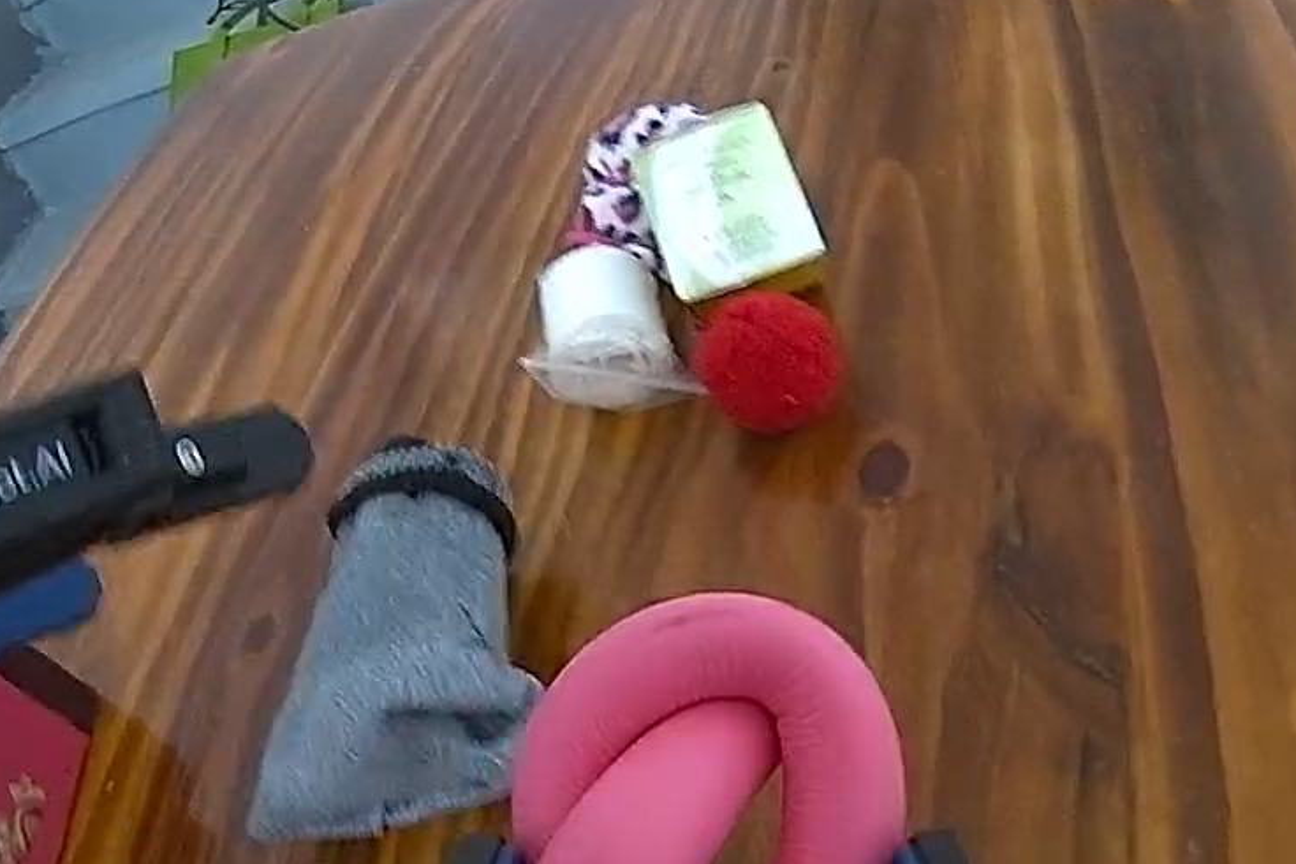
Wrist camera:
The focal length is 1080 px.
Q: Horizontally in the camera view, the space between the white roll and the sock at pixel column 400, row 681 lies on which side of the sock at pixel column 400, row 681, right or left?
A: Right
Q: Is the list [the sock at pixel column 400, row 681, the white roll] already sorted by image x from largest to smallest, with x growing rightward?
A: No
